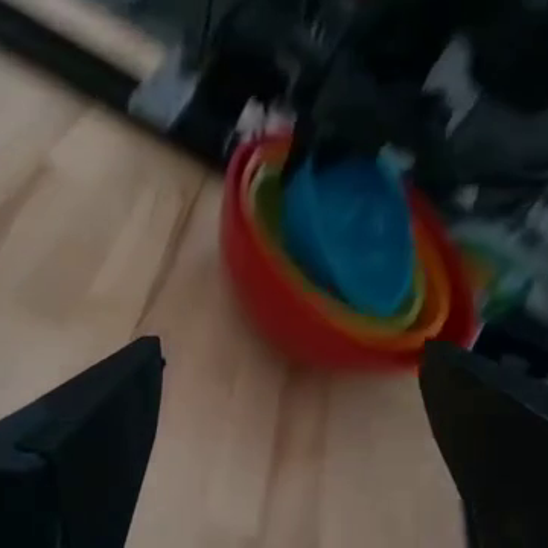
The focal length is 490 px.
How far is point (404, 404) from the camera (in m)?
0.491
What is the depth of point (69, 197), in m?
0.440
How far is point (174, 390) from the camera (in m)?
0.376
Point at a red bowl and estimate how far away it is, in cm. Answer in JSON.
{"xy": [289, 321], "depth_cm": 36.4}
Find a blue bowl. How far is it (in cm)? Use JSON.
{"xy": [350, 244], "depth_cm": 39.2}
